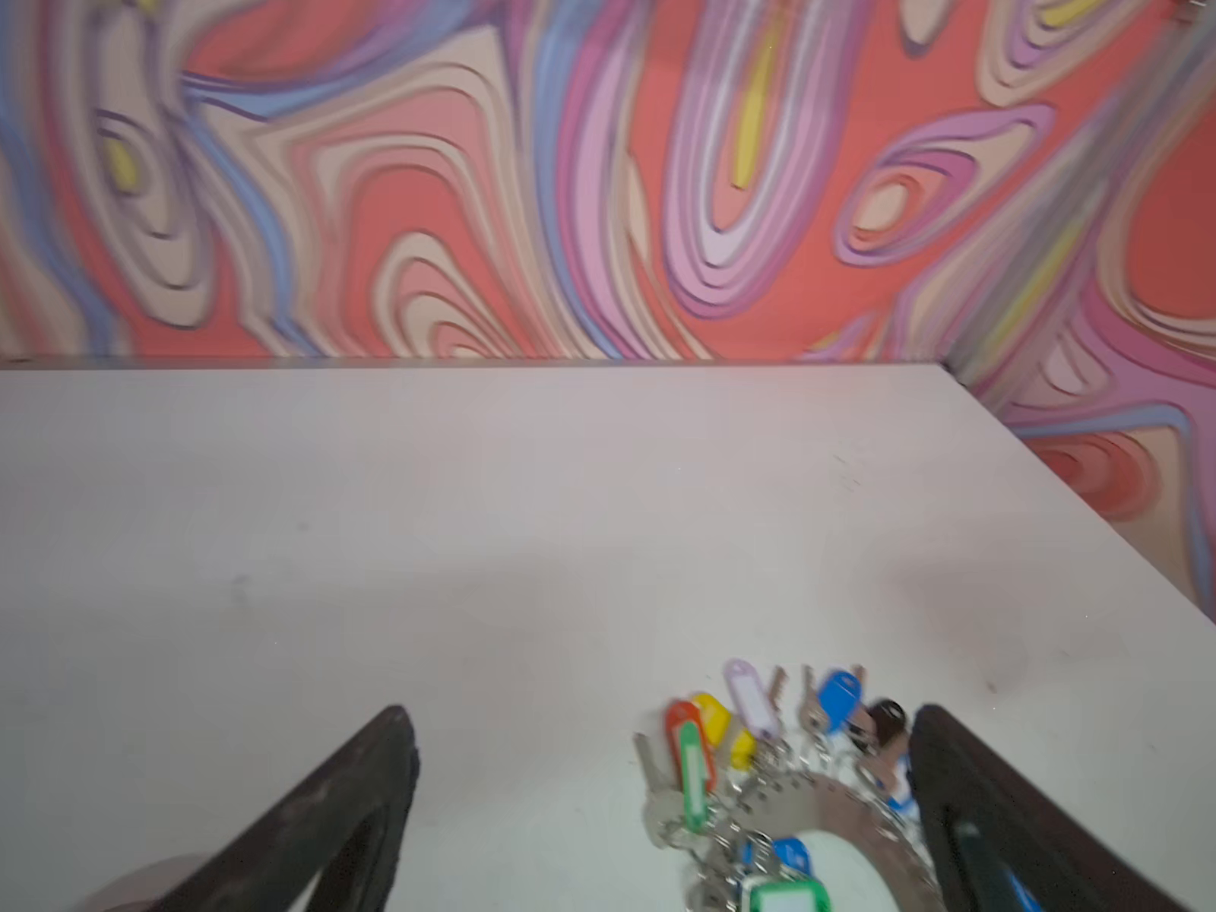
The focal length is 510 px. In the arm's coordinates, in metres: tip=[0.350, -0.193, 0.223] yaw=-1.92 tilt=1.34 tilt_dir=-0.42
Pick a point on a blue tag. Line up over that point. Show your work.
Blue tag: pixel (841, 685)
Where the gripper would land: below the picture
Error right in the picture ≈ 0.188 m
Error up in the picture ≈ 0.129 m
Picture right, in the arm's axes = (cos(yaw), sin(yaw)) = (cos(-1.92), sin(-1.92)) = (-0.342, -0.940)
Picture up, in the arm's axes = (-sin(yaw), cos(yaw)) = (0.940, -0.342)
Move = error right × picture right + error up × picture up = 0.188 × (-0.342, -0.940) + 0.129 × (0.940, -0.342) = (0.057, -0.221) m
Target = tip + move = (0.350, -0.193) + (0.057, -0.221) = (0.407, -0.414) m
Distance to move = √(0.057² + (-0.221)²) = 0.228 m
Lined up already (within 0.02 m)? 0.228 ≥ 0.02, so no
